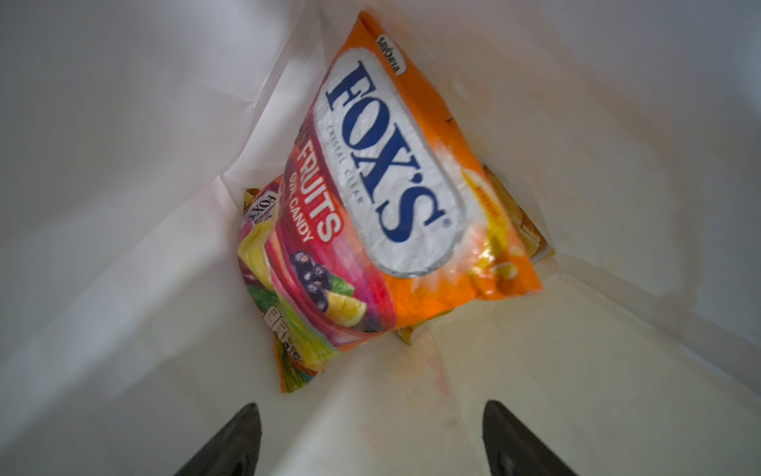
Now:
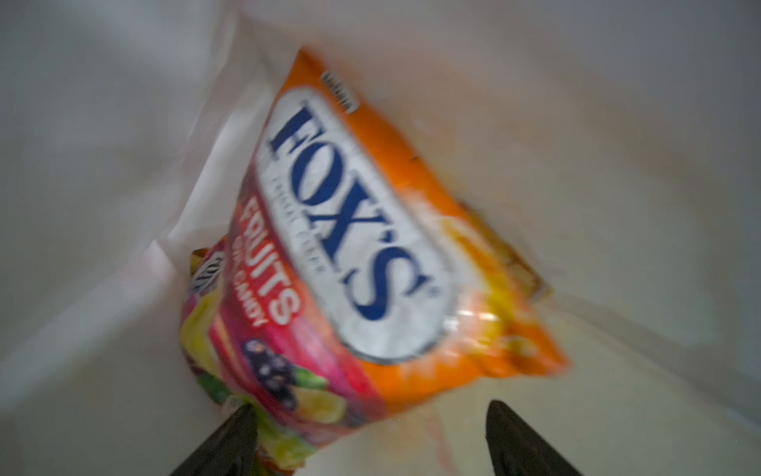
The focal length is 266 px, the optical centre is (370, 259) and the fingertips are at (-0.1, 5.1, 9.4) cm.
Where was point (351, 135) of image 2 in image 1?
[397, 94]
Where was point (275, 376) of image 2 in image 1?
[315, 281]
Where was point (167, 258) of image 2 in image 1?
[227, 191]
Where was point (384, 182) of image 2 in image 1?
[419, 135]
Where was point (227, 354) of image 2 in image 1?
[278, 262]
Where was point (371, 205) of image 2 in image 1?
[406, 152]
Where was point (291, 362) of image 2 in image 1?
[328, 271]
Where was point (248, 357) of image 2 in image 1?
[295, 265]
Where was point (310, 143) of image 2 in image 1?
[362, 98]
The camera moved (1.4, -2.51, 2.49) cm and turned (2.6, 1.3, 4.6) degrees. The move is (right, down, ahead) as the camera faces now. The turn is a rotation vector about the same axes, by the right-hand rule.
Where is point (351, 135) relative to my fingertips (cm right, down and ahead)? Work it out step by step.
In image 1: (397, 94)
Lens distortion: small, but non-square pixels can throw off triangulation
Estimated depth ≈ 7.8 cm
Right of the camera ≈ -0.6 cm
Down from the camera ≈ -3.4 cm
From the fingertips = (right, down, depth) − fingertips = (-0.6, -3.4, 7.8) − (-0.1, 5.1, 9.4) = (-0.5, -8.5, -1.6) cm
Between the fingers? no
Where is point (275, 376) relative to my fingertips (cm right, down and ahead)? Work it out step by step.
In image 1: (315, 281)
Lens distortion: small, but non-square pixels can throw off triangulation
Estimated depth ≈ 8.8 cm
Right of the camera ≈ -3.2 cm
Down from the camera ≈ 3.6 cm
From the fingertips = (right, down, depth) − fingertips = (-3.2, 3.6, 8.8) − (-0.1, 5.1, 9.4) = (-3.1, -1.5, -0.6) cm
Between the fingers? maybe
